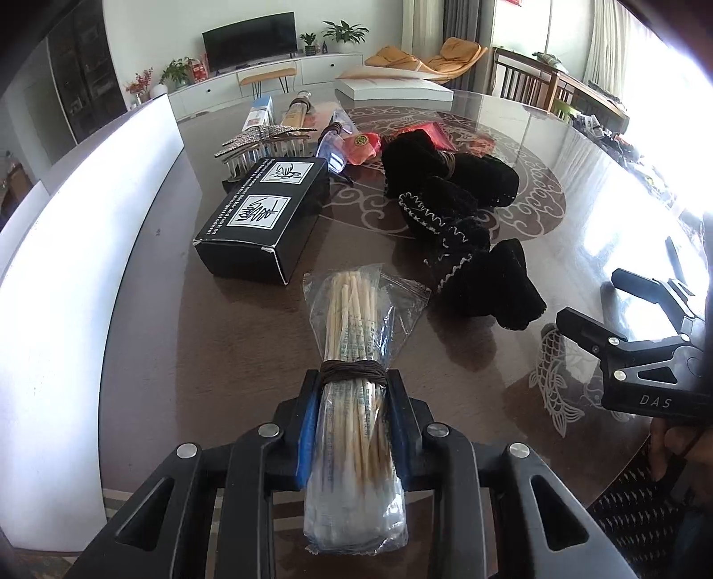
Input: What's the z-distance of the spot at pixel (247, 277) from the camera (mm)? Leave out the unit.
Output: 161
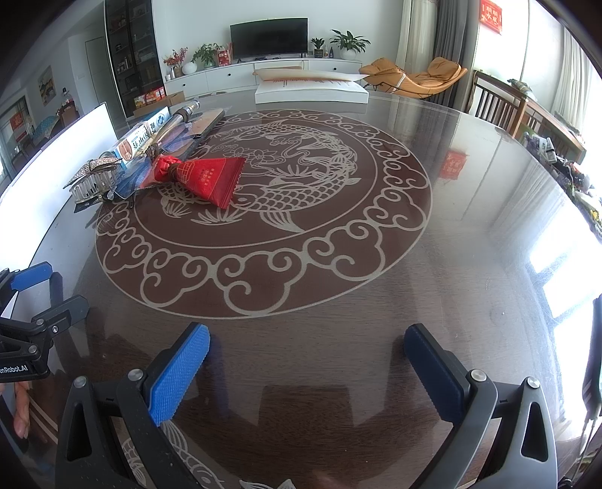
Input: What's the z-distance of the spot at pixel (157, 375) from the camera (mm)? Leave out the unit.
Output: 62
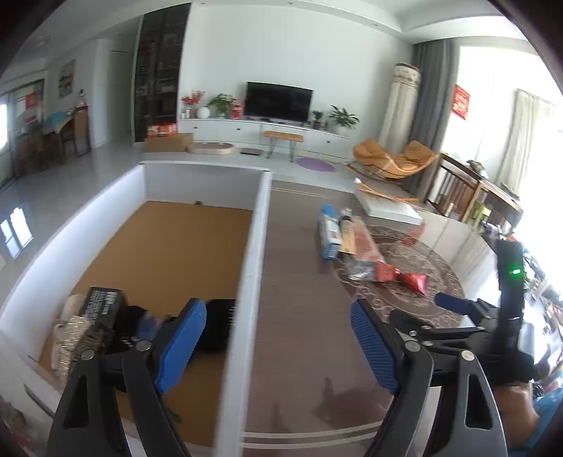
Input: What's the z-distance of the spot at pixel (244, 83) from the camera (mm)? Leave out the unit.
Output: 2345
